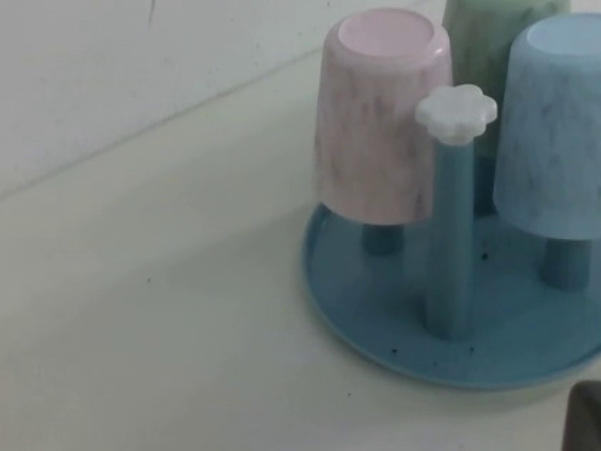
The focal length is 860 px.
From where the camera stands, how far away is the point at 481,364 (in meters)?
0.443

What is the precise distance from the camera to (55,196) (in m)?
0.588

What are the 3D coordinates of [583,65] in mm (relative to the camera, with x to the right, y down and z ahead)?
(124, -70, 383)

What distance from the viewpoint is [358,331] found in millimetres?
467

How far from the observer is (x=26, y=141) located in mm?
574

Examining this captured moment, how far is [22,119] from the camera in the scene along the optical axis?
0.563 metres

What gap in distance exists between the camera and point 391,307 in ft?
1.565

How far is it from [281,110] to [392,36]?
0.788 feet

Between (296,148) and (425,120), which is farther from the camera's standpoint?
(296,148)

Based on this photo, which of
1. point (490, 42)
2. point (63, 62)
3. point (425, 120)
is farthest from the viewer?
point (63, 62)

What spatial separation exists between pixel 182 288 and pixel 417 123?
18.5 cm

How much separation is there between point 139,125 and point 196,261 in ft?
0.472

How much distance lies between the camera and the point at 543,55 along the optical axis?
395mm

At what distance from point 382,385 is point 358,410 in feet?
0.063

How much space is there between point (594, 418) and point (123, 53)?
1.722ft

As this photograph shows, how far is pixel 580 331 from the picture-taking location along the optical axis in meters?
0.454

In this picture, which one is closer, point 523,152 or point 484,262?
point 523,152

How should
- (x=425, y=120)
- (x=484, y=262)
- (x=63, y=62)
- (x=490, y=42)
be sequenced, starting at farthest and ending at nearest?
(x=63, y=62)
(x=484, y=262)
(x=490, y=42)
(x=425, y=120)

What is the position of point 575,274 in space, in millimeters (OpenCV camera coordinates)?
(147, 26, 466)

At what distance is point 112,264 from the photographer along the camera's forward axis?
532 millimetres

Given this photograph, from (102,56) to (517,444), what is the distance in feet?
1.175

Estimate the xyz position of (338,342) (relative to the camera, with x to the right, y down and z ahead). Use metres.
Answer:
(0.020, 0.064, 0.467)

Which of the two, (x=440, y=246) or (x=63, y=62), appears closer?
(x=440, y=246)
